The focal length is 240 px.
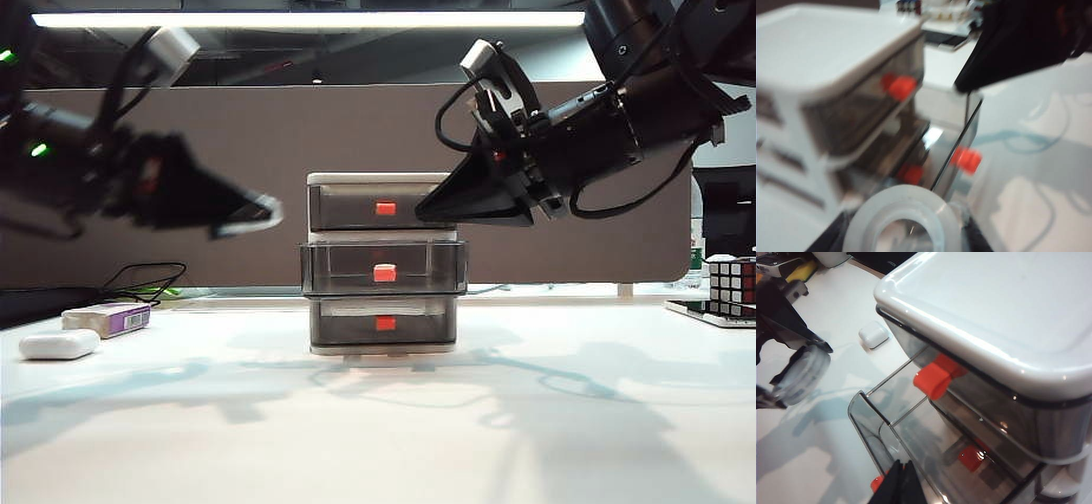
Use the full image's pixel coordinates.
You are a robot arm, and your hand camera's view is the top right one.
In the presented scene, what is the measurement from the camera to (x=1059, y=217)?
235 millimetres

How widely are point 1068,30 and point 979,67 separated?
70 mm

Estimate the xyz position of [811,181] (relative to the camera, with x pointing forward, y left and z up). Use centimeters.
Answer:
(19.6, 9.6, -4.5)

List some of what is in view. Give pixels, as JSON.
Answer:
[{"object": "clear roll", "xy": [913, 197]}]

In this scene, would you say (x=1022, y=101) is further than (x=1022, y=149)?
Yes

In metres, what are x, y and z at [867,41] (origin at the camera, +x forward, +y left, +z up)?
(0.178, 0.046, 0.063)

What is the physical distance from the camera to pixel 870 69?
6.38 inches

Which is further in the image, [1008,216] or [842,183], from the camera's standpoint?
[1008,216]

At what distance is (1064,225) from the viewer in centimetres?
22.8

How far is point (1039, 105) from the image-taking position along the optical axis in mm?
377

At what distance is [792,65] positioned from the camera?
0.150m

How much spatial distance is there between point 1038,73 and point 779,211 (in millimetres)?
460

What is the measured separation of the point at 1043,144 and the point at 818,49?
0.913 ft

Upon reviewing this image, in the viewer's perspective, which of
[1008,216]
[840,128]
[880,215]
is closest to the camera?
[880,215]

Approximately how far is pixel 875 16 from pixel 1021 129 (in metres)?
0.237

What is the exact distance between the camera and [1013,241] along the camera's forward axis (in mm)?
219

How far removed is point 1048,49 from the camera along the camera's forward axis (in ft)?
0.597

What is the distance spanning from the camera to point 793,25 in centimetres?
21.7
